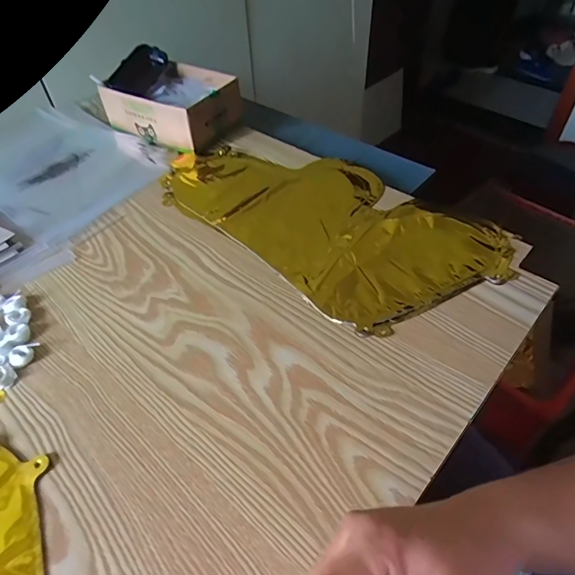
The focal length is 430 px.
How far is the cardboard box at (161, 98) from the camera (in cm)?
66.8
